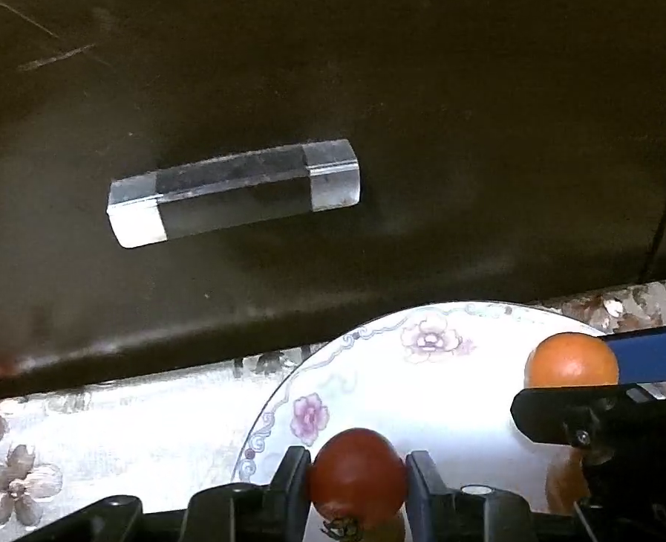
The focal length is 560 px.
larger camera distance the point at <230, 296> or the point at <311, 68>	the point at <230, 296>
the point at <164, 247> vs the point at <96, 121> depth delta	0.039 metres
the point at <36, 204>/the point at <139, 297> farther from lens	the point at <139, 297>
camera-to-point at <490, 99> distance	0.201 metres
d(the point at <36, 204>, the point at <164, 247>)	0.054 metres
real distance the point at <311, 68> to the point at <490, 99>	0.071 metres
